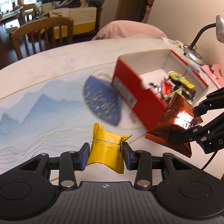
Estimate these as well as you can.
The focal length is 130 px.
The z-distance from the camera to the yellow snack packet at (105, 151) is 14.0 centimetres.
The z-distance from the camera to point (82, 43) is 51.8 centimetres.
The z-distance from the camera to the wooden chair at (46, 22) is 63.1 centimetres.
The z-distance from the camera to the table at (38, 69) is 39.2 centimetres.
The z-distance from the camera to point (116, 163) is 13.9 centimetres.
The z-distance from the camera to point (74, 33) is 165.3 centimetres.
